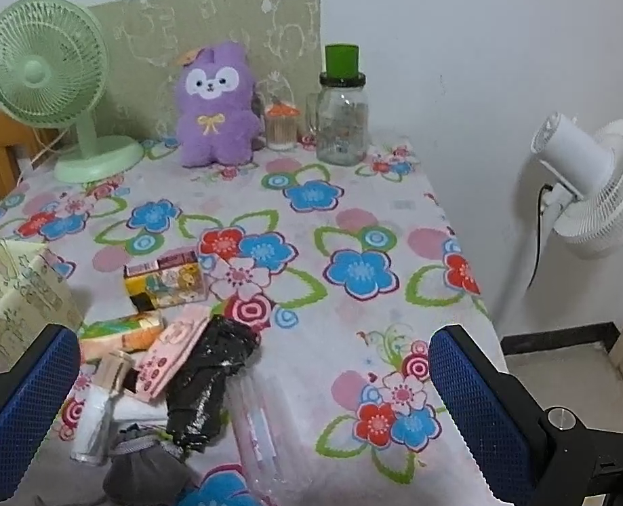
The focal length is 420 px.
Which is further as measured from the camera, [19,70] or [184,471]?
[19,70]

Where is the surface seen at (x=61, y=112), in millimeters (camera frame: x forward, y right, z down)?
(526, -377, -208)

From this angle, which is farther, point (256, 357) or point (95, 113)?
point (95, 113)

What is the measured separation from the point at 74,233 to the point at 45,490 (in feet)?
1.20

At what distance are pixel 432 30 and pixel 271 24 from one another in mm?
295

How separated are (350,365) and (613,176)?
0.61m

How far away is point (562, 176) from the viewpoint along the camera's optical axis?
0.67 m

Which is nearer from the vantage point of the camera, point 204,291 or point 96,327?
point 96,327

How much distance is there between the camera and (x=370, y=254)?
474 millimetres

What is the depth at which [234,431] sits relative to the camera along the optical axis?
0.29 m

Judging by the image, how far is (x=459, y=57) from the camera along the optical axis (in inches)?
27.25

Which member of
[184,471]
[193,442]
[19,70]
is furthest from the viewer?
[19,70]

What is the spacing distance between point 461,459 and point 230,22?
2.365 ft

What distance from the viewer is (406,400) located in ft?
1.05

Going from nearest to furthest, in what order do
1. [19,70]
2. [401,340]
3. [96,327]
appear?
[96,327]
[401,340]
[19,70]

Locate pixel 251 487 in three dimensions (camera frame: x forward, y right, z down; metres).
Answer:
(0.258, -0.036, 0.165)

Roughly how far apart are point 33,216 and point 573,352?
61.66 inches

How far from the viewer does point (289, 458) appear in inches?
10.96

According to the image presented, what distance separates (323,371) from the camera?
0.34 m

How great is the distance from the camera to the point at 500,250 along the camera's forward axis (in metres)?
0.96

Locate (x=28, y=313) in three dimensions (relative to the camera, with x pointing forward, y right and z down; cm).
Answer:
(28.2, -22.7, 5.5)

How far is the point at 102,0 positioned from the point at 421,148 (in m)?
0.69

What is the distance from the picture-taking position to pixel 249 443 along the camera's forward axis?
0.936 ft
